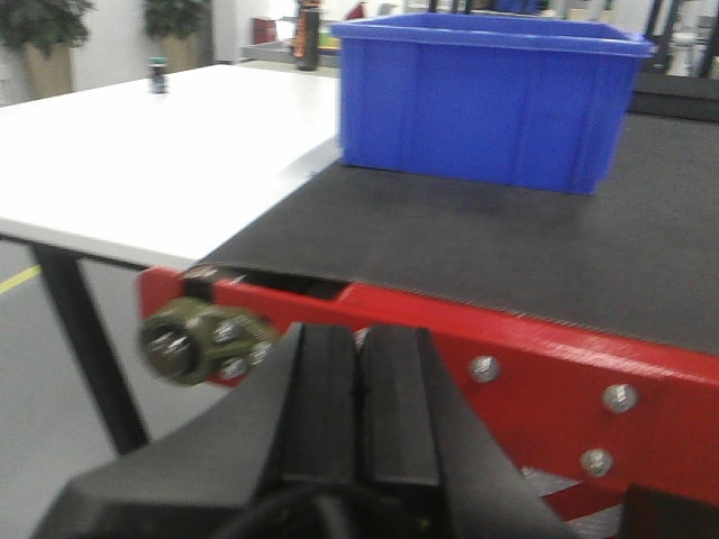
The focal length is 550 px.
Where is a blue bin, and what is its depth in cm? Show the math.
Pixel: (500, 100)
Edge pixels: (341, 89), (625, 110)
Span in pixels = √((625 - 341)² + (110 - 89)²) = 285 px
True span ≈ 31.4 cm
Depth = focal length · true span / span in pixels = 550 · 31.4 / 285 = 60.6 cm
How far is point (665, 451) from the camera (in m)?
0.344
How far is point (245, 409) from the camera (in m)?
0.088
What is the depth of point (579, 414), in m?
0.355
